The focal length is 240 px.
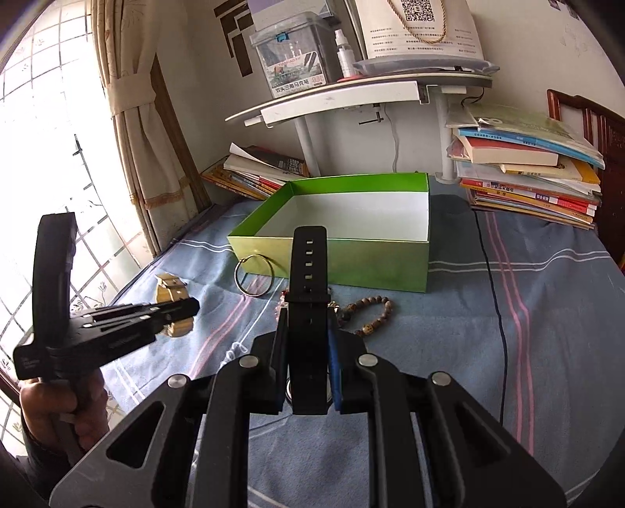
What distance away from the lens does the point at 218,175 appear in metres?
0.635

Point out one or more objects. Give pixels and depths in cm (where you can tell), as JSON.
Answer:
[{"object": "brown bead bracelet", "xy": [371, 315]}, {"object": "black watch", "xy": [309, 289], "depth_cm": 11.6}, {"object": "black cable", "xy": [493, 294]}, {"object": "white shelf table", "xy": [352, 98], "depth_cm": 27.6}]

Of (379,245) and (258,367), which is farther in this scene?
(379,245)

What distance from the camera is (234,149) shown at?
0.526 m

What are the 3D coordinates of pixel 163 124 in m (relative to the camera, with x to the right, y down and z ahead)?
(-0.373, -0.332, 0.467)

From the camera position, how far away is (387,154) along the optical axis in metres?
0.572

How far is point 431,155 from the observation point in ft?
1.697

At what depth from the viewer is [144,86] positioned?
36.5 centimetres

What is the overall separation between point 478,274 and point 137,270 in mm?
831

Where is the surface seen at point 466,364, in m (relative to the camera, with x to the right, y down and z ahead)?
(0.147, 0.103, 0.172)

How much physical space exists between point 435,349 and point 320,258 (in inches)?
6.48

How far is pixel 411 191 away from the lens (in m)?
0.384

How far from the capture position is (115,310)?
0.168m

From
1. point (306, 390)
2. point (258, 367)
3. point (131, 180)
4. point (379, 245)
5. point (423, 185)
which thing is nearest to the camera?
point (258, 367)

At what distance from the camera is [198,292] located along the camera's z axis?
374mm

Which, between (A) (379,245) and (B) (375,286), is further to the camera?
(B) (375,286)

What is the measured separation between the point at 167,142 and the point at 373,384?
0.656 m

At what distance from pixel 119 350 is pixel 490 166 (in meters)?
0.478
